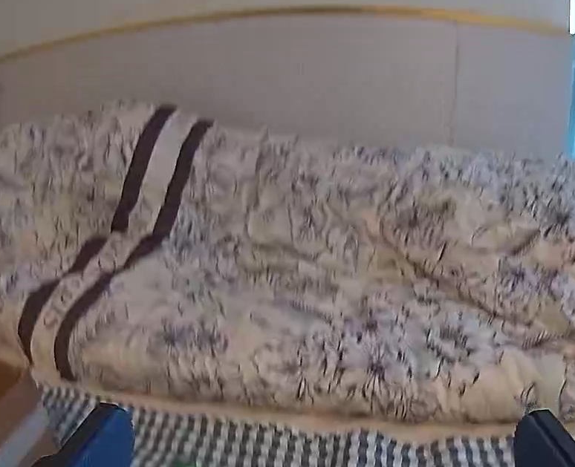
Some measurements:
(1) Check which of the spot at pixel column 49, row 405 and the spot at pixel column 338, row 0 is farther from the camera.
Solution: spot at pixel column 338, row 0
(2) Checking: how far is the spot at pixel column 429, row 12 from my camera right now (millimeters)? No need to be exact. Just the number.
Solution: 1070
(3) Quick one: depth of the spot at pixel column 400, row 403 (millimeters)? No need to be exact. Just the number.
Solution: 493
(4) Tell me the distance from the viewpoint to the spot at pixel column 164, row 298. Answer in millimeters. No need to be exact. Just the number.
Solution: 697
(5) Straight-line distance, the spot at pixel column 21, row 10 to the spot at pixel column 400, row 403 (millimeters)? No need to be exact. Just the number.
Solution: 1763
(6) The spot at pixel column 21, row 10 — depth (millimeters)? No need to be exact. Just the number.
Solution: 1355
(7) the depth at the spot at pixel column 527, row 68 (millimeters)? No need to be exact. Just the number.
Solution: 1045
